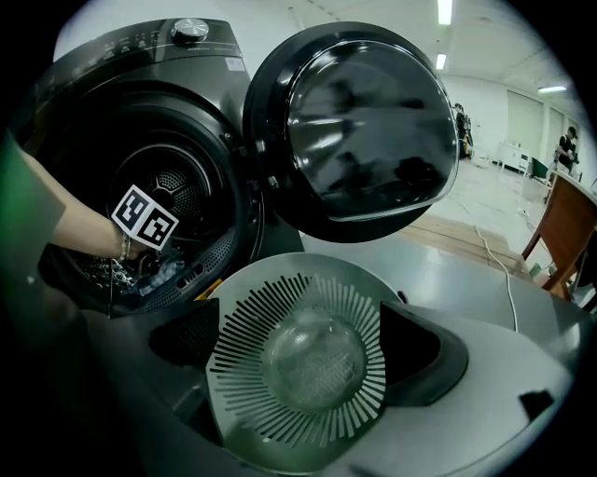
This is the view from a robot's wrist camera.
Which is farther from the spot the photo was taken from, the surface at (320, 143) or the basket @ (279, 326)?

The basket @ (279, 326).

Depth of the surface at (331, 209) from the viewer? Round it.

23 cm.

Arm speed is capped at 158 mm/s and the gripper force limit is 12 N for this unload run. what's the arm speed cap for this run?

158 mm/s

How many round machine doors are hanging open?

There is one round door open.

Along the optical axis, what's the offset from the surface at (308, 306) to the surface at (394, 250)? Round it.

16 cm.

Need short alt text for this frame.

Hand reaching into an open front-loading machine

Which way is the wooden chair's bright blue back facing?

The chair on the right isn't bright blue, it's brown.

